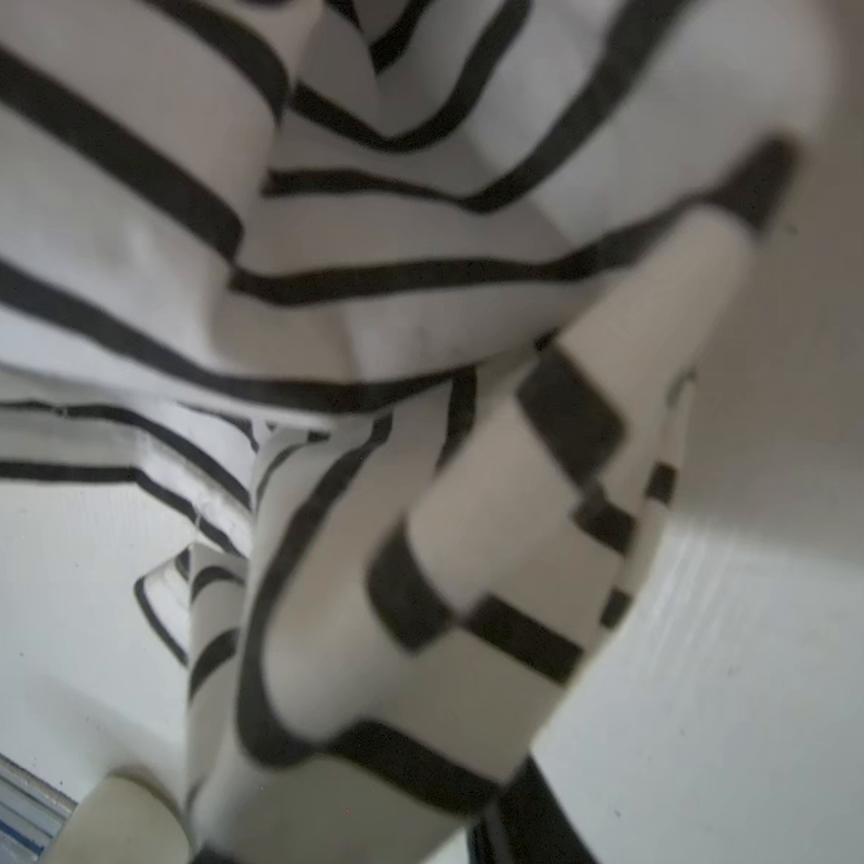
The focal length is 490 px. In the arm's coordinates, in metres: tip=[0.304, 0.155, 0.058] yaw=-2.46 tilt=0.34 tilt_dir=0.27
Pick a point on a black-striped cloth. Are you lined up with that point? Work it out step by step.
Black-striped cloth: pixel (61, 256)
Where the gripper would land: (440, 557)
Offset right in the picture: about -0.031 m
Offset up in the picture: about 0.078 m
Picture right, in the arm's axes = (cos(yaw), sin(yaw)) = (cos(-2.46), sin(-2.46)) = (-0.777, -0.630)
Picture up, in the arm's axes = (-sin(yaw), cos(yaw)) = (0.630, -0.777)
Move = offset right * picture right + offset up * picture up = -0.031 * (-0.777, -0.630) + 0.078 * (0.630, -0.777) = (0.073, -0.041) m
Goal = tip + move = (0.304, 0.155) + (0.073, -0.041) = (0.377, 0.114) m
Length of the move = sqrt(0.073^2 + (-0.041)^2) = 0.084 m
Lined up (within 0.02 m)? 0.084 >= 0.02, so no
